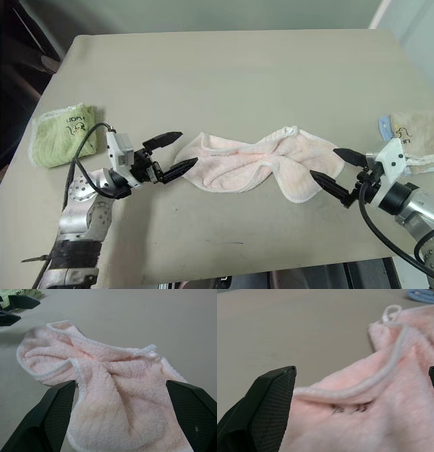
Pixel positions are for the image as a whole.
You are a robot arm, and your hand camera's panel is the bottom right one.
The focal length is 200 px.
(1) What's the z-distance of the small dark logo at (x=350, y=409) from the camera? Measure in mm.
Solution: I'd say 161mm.
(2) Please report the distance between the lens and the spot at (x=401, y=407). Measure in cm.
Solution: Its depth is about 15.5cm.
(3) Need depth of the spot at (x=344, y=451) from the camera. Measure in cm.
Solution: The depth is 12.6cm.
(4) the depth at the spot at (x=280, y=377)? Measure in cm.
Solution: Estimated at 8.6cm.
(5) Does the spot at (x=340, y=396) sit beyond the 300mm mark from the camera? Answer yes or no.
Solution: no
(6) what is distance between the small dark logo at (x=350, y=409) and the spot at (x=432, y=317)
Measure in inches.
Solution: Around 9.2in, point to point.
